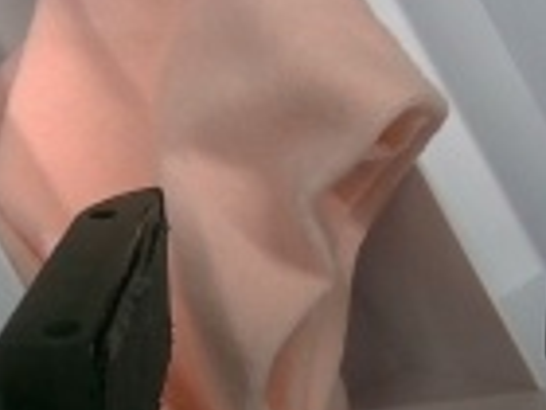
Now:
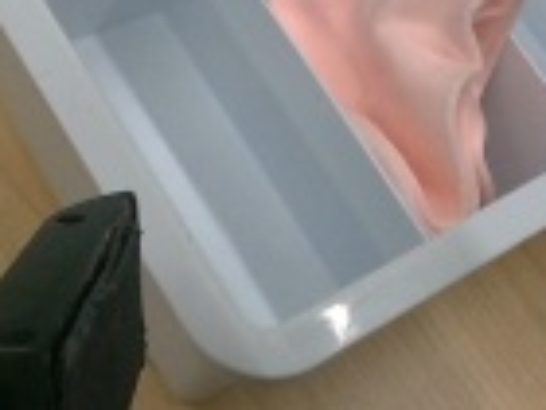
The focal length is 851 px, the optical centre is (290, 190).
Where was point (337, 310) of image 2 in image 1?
out of view
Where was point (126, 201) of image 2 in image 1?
on the gripper
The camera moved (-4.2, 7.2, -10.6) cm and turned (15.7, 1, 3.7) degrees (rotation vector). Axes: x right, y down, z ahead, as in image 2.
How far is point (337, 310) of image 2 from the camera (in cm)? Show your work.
Match in image 1: out of view, so can't triangulate
Depth by eye ≈ 15.0 cm
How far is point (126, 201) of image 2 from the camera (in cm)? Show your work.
Match in image 1: it moves with the camera, so can't triangulate
Depth by eye ≈ 9.5 cm
